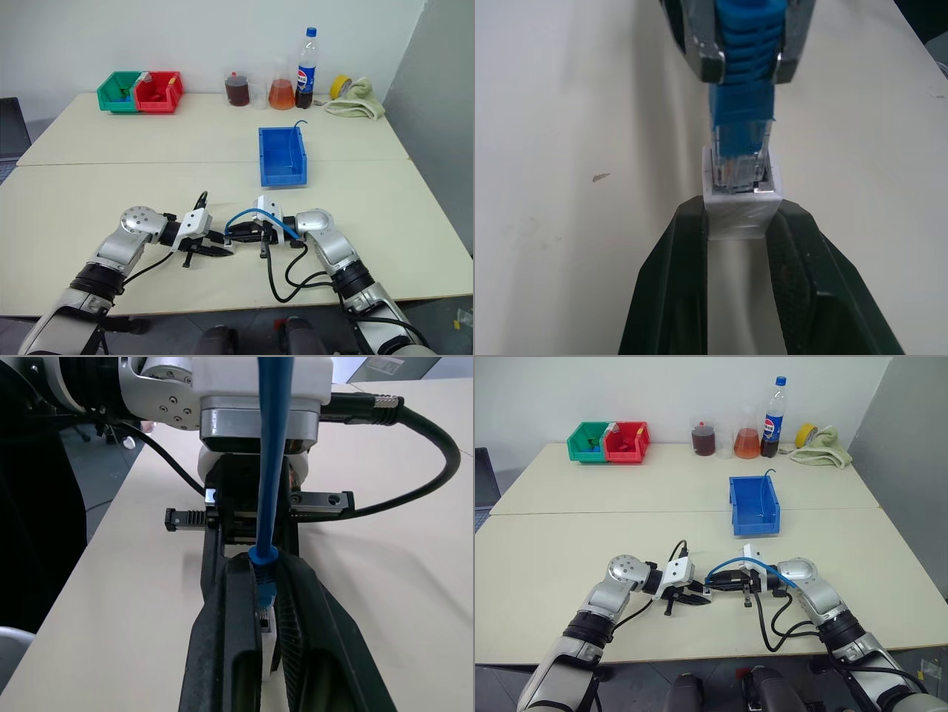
[request] The spot at (153, 408) is how far from the camera? [inches] Leave out the unit.
[reply] 7.2
[request] How far off is the spot at (316, 535) from whoever took this picture? [inches] Leave out the unit.
[reply] 8.9
[request] What depth would a depth sensor at the camera report for the spot at (66, 598)? [inches] Leave out the unit.
[reply] 7.2
[request] More than 5 inches between the camera and the spot at (291, 591)?
[reply] no
[request] As seen in the photo, which lies farther from the camera: the spot at (179, 575) or the spot at (221, 444)?
[reply] spot at (179, 575)
[request] distance from camera to the spot at (322, 403)? [inches] Leave out the unit.
[reply] 3.6
